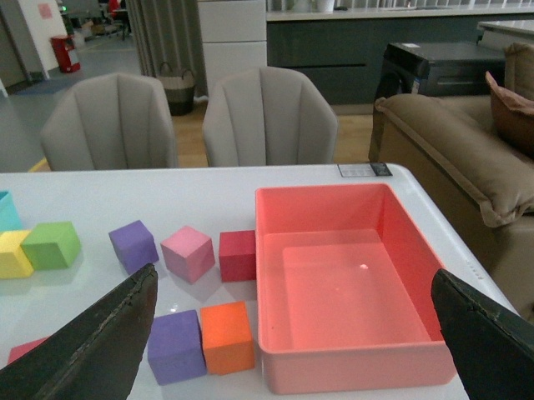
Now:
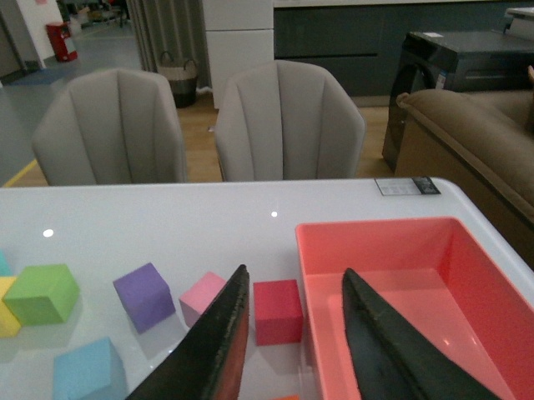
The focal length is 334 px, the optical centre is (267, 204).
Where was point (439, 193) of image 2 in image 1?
[391, 175]
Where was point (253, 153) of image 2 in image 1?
[238, 148]
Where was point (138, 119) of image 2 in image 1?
[135, 117]
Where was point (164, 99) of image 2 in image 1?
[158, 99]
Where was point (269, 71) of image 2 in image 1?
[253, 75]
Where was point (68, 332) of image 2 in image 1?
[71, 274]
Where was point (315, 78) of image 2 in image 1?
[294, 82]
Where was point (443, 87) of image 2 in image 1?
[417, 92]
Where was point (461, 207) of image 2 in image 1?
[409, 186]
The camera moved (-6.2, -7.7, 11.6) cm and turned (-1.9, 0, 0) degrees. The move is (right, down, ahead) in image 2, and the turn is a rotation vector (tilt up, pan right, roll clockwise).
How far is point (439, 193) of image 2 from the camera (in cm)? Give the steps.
Same point in image 1: (391, 175)
Lens distortion: small
Corrected for the turn = (391, 175) rotated by (1.9, 0, 0) degrees = (391, 164)
Shift in x = 391 - 439 = -48 px
Pixels from centre = 391 - 267 = 124 px
Depth = (focal length × move right - pixels from centre × move ahead) / shift = (334 × (-6.2) - 124 × 11.6) / (-48) = (-2070.8 - 1438.4) / (-48) = -3509.2 / (-48) = 73.1 cm
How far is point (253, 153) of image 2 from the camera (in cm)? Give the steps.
Same point in image 1: (238, 148)
Lens distortion: small
Corrected for the turn = (238, 148) rotated by (1.9, 0, 0) degrees = (238, 137)
Shift in y = 137 - 153 = -16 px
Pixels from centre = 137 - 204 = -67 px
Depth = (focal length × move down - pixels from centre × move ahead) / shift = (334 × (-7.7) - (-67) × 11.6) / (-16) = (-2571.8 - (-777.2)) / (-16) = -1794.6 / (-16) = 112.2 cm
